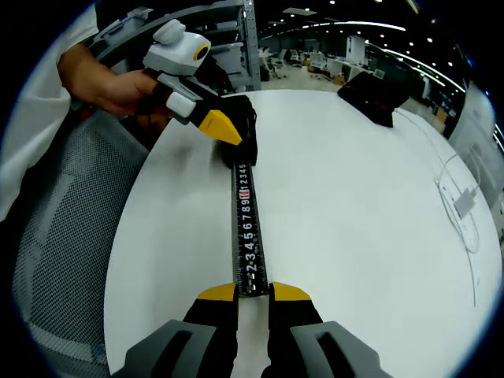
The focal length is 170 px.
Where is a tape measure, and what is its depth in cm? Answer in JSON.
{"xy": [250, 277], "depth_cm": 11.3}
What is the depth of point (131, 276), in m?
0.135
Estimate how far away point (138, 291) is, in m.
0.125
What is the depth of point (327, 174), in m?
0.207
